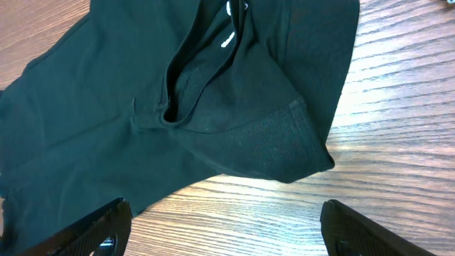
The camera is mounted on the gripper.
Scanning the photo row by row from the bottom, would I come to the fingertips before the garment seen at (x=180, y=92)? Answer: Yes.
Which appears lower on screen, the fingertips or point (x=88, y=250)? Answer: Point (x=88, y=250).
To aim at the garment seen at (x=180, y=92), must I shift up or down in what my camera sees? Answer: Up.
